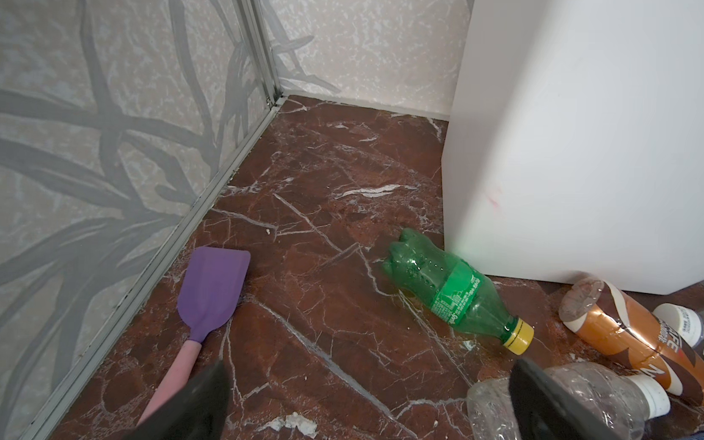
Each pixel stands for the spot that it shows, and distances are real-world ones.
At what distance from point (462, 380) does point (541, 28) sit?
286 mm

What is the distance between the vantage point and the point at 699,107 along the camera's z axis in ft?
0.469

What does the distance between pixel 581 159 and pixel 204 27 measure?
0.516 metres

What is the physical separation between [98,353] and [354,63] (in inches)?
21.14

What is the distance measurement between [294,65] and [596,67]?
53.7 centimetres

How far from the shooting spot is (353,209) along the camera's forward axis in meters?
0.410

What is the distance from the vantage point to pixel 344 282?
1.149 ft

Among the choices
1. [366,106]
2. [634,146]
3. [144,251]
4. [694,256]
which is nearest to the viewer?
[634,146]

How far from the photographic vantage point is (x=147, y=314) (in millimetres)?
344

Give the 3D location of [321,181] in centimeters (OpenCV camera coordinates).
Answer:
(-4.6, -5.5, 44.3)

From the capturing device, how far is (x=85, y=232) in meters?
0.351

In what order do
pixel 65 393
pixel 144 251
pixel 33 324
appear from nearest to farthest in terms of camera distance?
pixel 33 324 → pixel 65 393 → pixel 144 251

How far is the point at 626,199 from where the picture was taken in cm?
20.4

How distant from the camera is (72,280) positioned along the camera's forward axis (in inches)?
13.77

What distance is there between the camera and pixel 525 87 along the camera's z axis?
15.8 centimetres

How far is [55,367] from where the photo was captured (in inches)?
13.76

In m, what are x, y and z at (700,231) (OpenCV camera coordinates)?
(0.288, 0.008, 0.217)

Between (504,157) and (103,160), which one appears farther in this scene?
(103,160)

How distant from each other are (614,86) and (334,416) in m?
0.318

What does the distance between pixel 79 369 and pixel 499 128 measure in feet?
1.678

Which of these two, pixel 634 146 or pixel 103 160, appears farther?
pixel 103 160

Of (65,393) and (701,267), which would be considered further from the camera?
(65,393)

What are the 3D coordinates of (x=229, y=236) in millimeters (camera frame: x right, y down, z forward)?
(-164, 21, 397)
